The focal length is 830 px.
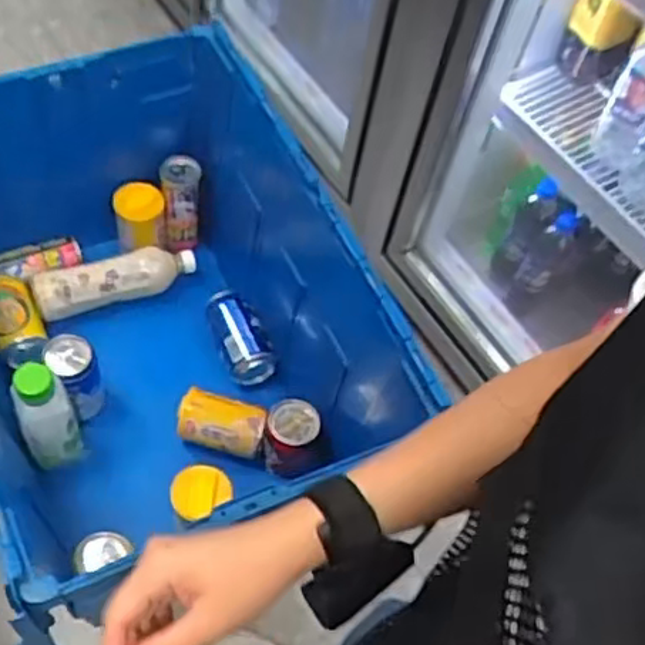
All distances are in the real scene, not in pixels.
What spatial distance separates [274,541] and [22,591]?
0.875ft

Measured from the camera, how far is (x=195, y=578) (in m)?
0.447

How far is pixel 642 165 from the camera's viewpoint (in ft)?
3.861

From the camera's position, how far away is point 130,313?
105.9 centimetres

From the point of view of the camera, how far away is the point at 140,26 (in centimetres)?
193.6

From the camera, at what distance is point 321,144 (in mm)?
1654

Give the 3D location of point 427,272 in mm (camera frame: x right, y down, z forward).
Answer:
(174, -81, 1432)

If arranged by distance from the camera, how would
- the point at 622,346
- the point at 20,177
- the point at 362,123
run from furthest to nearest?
the point at 362,123
the point at 20,177
the point at 622,346

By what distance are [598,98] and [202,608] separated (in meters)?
1.053

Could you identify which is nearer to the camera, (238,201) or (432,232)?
(238,201)

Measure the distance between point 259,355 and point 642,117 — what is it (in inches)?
22.76

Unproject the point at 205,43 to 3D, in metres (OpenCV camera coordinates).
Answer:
(-0.133, -0.312, 0.954)

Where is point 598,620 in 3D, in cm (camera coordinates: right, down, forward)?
(8.8, 9.5, 26.8)

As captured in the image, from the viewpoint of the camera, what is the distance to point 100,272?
1036mm

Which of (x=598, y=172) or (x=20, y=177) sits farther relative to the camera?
(x=598, y=172)

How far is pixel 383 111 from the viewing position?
1.428m

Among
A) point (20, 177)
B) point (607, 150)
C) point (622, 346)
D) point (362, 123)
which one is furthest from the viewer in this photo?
point (362, 123)

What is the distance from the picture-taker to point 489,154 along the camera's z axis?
54.05 inches

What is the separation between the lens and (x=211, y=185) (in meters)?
1.082

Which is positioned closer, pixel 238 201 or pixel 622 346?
pixel 622 346

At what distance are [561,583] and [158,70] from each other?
822mm

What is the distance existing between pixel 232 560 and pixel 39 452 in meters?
0.526

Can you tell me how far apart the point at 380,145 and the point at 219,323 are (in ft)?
1.966
